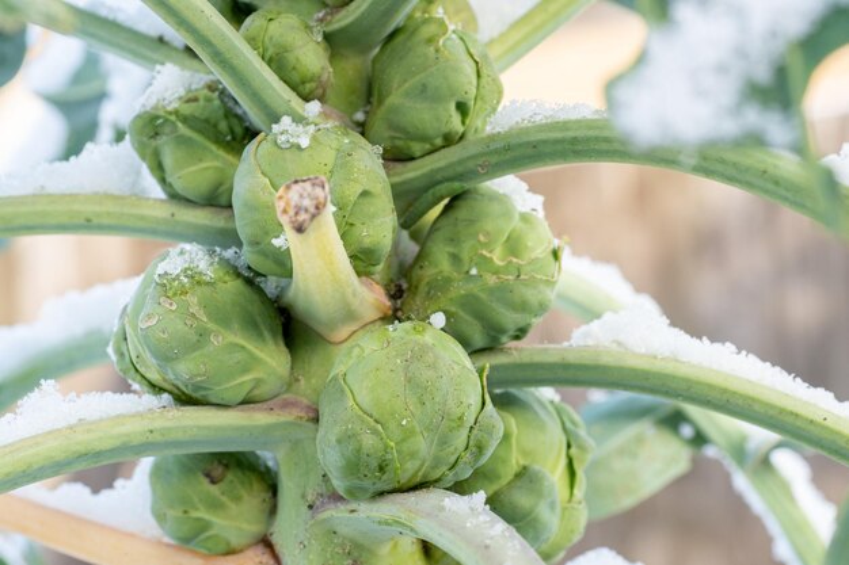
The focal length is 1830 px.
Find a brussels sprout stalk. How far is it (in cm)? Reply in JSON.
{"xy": [323, 266], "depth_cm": 35.1}
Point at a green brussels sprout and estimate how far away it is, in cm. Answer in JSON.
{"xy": [403, 412], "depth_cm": 34.2}
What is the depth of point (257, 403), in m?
0.374
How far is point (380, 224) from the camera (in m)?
0.361
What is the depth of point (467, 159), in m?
0.376
